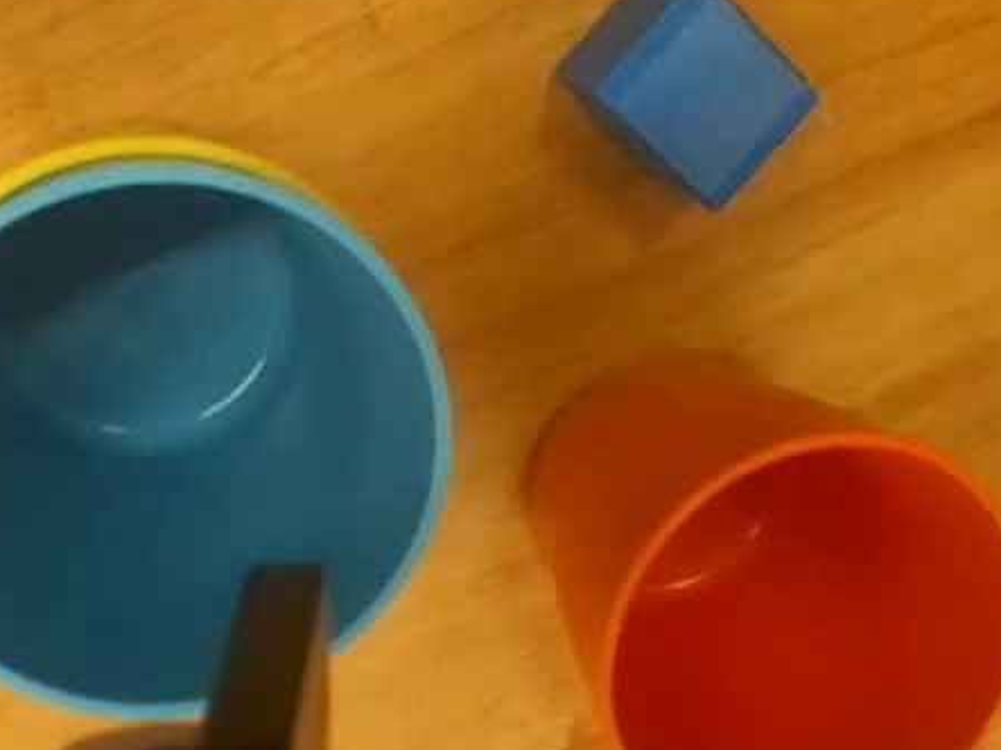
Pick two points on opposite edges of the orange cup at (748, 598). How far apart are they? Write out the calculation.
Physical size ≈ 7.4 cm
Edges: (583, 661), (996, 506)
Size in the image = sqrt((996 - 583)^2 + (661 - 506)^2) = 441 px
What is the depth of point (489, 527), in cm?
34.8
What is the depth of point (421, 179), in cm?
32.0
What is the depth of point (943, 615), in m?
0.301
